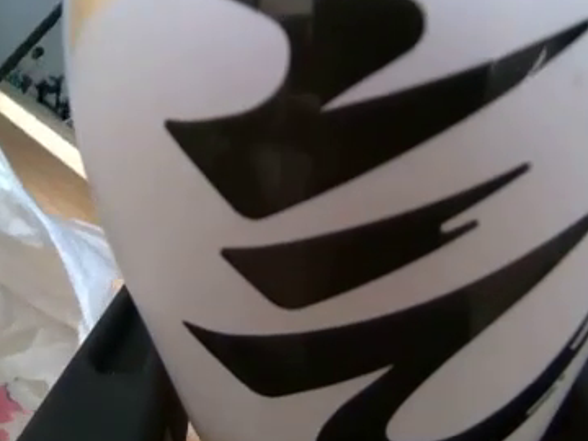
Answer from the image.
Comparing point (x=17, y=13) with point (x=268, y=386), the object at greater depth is point (x=17, y=13).
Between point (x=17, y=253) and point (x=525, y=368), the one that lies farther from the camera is point (x=17, y=253).
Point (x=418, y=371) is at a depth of 6.2 cm.
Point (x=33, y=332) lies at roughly 44.5 cm from the camera.
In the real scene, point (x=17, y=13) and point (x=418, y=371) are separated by 71.2 cm, point to point.
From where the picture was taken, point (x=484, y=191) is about 5.1 cm away.
